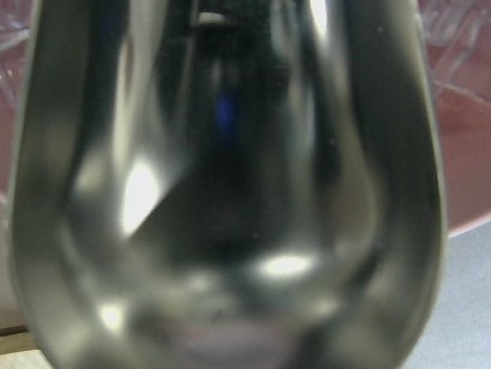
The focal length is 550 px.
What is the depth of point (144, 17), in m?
0.134
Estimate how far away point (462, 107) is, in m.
0.168
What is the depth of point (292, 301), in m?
0.138
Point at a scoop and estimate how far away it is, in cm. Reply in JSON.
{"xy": [227, 207], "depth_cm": 14.0}
